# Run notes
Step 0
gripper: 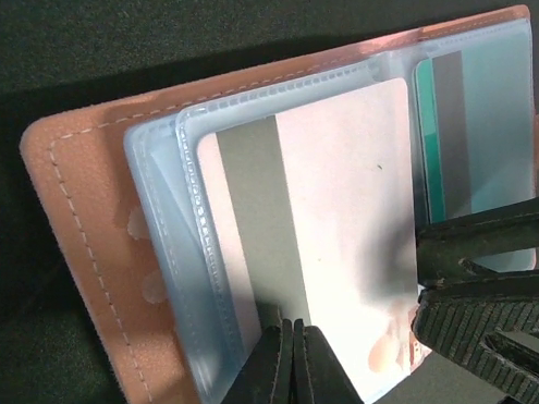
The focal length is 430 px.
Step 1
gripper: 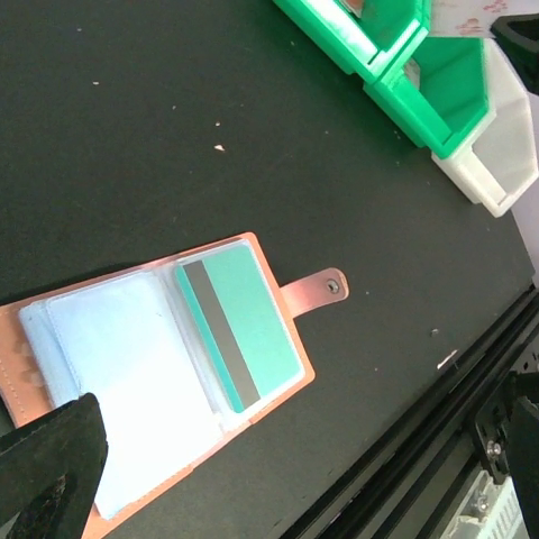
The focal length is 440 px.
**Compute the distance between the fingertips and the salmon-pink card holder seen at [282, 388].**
0.169 m.

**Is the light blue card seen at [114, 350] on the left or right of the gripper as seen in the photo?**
Left.

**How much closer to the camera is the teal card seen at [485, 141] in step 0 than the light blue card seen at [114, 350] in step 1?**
0.063 m.

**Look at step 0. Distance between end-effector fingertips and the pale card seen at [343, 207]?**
0.034 m.

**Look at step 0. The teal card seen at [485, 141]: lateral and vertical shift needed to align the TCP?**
Right 0.060 m, then up 0.029 m.

